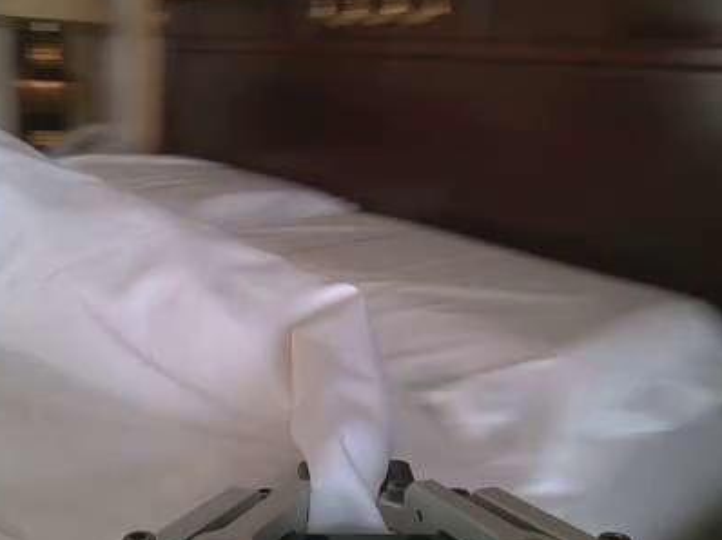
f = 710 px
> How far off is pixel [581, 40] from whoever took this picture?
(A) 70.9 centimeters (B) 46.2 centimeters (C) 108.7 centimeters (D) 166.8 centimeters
(C)
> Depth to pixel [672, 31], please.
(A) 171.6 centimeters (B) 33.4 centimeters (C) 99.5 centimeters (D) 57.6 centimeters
(C)
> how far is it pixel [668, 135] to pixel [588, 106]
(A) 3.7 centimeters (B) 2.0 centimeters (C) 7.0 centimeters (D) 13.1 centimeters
(D)
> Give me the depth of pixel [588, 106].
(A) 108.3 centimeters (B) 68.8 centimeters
(A)
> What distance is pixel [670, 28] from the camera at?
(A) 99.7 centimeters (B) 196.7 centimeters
(A)
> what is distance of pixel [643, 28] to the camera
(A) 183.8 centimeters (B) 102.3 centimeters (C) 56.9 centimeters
(B)
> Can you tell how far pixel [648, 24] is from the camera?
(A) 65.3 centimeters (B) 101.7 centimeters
(B)
